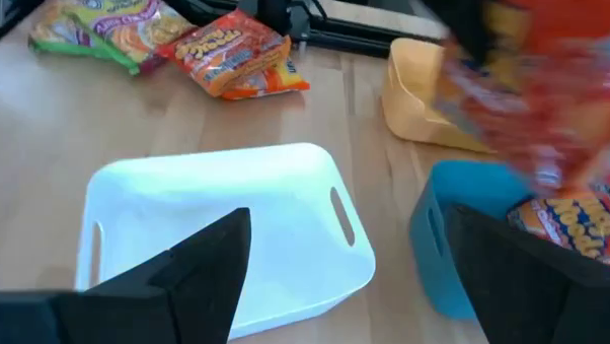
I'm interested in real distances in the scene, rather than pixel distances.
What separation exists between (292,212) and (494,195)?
9.25 inches

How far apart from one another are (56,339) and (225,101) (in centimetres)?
42.1

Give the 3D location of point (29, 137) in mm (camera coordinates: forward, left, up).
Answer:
(350, 291, 36)

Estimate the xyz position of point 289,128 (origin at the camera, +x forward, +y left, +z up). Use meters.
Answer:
(0.428, 0.020, 0.057)

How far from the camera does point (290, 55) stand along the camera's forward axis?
531 mm

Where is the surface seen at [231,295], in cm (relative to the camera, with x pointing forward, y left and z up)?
(8.9, 2.0, -3.3)

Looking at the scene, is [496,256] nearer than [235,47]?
Yes

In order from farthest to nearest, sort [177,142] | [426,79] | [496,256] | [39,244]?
[426,79] > [177,142] > [39,244] > [496,256]

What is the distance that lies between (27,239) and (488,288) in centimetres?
35.3

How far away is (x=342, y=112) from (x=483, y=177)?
0.202m

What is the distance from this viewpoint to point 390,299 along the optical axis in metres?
0.313

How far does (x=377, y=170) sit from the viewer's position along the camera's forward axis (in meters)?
0.412

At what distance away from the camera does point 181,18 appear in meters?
0.480

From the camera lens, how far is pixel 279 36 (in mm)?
432

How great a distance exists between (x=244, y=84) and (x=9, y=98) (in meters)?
0.265

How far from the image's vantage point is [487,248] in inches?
3.16

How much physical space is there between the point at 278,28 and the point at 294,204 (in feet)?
1.058

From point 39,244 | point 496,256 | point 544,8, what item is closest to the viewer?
point 496,256

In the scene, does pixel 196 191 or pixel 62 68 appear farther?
pixel 62 68

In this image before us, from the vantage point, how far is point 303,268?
0.315 metres

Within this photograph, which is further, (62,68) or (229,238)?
(62,68)

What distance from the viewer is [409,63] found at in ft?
1.612

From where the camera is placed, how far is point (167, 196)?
29.2 cm
